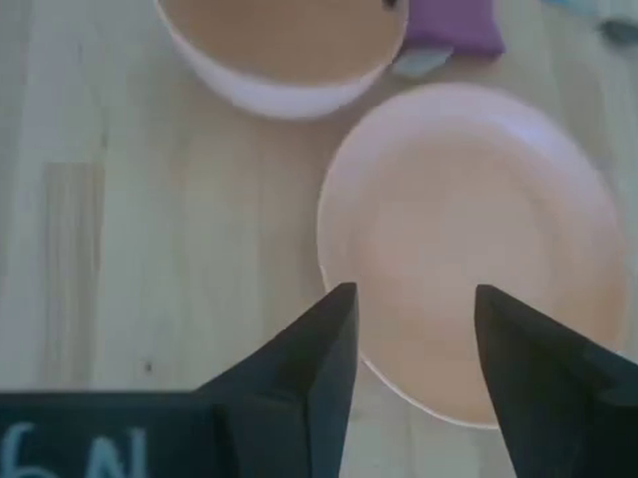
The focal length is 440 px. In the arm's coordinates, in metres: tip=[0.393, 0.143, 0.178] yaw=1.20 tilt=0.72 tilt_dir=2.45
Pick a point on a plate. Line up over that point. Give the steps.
Plate: pixel (465, 199)
Where the gripper would land: (316, 356)
Gap right in the picture ≈ 0.116 m
Gap up in the picture ≈ 0.127 m
Picture right, in the arm's axes = (cos(yaw), sin(yaw)) = (cos(1.20), sin(1.20)) = (0.362, 0.932)
Picture up, in the arm's axes = (-sin(yaw), cos(yaw)) = (-0.932, 0.362)
Move = gap right × picture right + gap up × picture up = 0.116 × (0.362, 0.932) + 0.127 × (-0.932, 0.362) = (-0.076, 0.154) m
New position = tip + move = (0.393, 0.143) + (-0.076, 0.154) = (0.317, 0.297) m
Length of the move = √((-0.076)² + 0.154²) = 0.172 m
Already lined up (within 0.02 m)? 0.172 ≥ 0.02, so no
